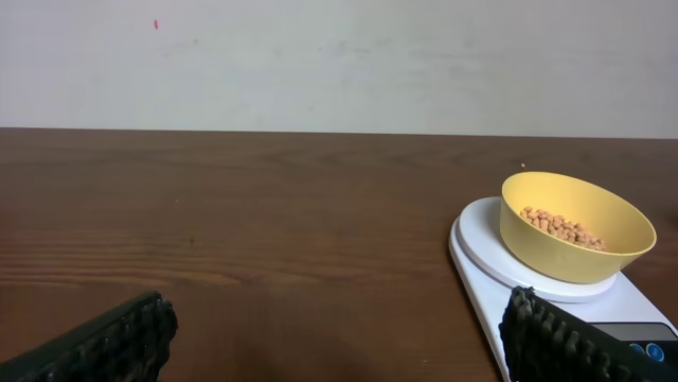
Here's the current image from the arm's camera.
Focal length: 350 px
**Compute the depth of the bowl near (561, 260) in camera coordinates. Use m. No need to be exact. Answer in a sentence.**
Relative to the camera, the bowl near (561, 260) sits at a depth of 0.27 m.

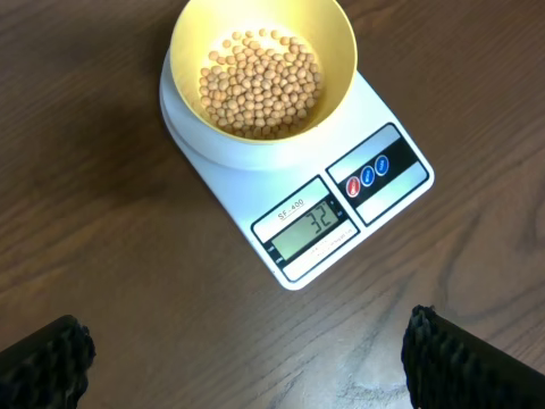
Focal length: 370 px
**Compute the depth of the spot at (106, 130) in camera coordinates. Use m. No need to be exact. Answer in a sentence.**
Relative to the camera, the spot at (106, 130) sits at a depth of 0.30 m.

